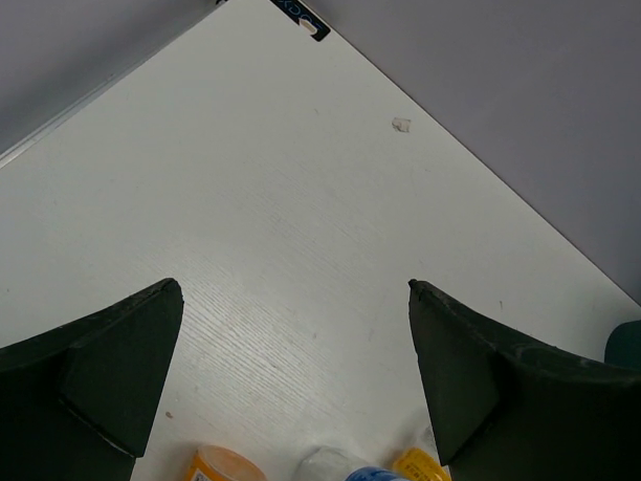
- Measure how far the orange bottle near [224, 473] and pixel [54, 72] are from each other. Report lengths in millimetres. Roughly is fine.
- About 393 mm.
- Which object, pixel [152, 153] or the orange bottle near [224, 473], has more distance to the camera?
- Pixel [152, 153].
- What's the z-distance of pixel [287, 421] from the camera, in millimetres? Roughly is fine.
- About 381 mm.
